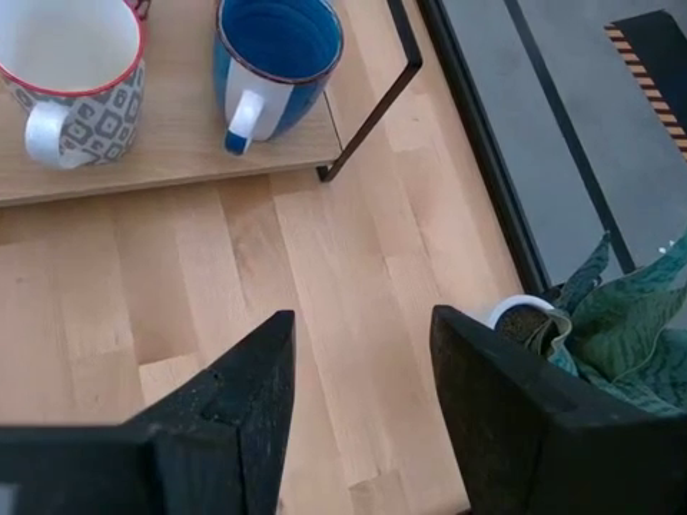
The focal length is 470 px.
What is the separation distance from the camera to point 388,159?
0.482 m

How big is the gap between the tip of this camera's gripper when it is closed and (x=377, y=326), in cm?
31.1

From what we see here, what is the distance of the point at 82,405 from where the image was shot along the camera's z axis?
1.050ft

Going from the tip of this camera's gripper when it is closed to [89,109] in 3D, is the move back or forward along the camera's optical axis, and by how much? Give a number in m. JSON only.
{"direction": "forward", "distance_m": 0.144}

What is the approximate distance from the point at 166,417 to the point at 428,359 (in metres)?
0.384

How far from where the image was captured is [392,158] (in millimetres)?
484

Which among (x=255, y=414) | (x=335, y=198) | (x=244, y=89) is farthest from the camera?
(x=335, y=198)

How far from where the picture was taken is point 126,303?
35.2 centimetres

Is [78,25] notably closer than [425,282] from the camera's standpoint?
Yes

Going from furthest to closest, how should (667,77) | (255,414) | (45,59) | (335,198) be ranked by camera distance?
(667,77), (335,198), (45,59), (255,414)

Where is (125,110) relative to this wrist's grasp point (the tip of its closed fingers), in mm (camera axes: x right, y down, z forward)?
(-138, -107, 164)

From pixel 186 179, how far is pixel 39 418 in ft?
0.656

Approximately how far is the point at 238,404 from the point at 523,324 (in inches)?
13.43

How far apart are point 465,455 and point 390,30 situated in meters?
0.547

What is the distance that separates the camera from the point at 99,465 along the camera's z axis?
1.32 inches

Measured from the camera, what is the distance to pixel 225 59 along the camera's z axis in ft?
0.992

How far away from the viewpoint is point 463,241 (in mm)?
479

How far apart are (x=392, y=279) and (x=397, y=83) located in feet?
0.606

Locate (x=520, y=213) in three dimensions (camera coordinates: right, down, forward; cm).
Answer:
(18.4, -4.6, 49.5)

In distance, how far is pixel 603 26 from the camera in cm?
238.4

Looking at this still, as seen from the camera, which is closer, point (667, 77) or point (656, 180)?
point (656, 180)

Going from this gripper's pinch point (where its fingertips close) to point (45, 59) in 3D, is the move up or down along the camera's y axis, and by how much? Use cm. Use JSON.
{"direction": "up", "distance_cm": 13.2}

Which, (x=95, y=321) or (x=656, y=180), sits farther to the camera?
(x=656, y=180)

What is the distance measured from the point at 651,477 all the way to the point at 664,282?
30.7 cm

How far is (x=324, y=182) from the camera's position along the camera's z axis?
447 millimetres

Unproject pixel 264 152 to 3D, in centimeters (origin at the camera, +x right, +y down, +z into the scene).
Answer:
(-6.7, -8.9, 38.7)

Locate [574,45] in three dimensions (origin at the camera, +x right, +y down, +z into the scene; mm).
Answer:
(1103, -1018, 2261)
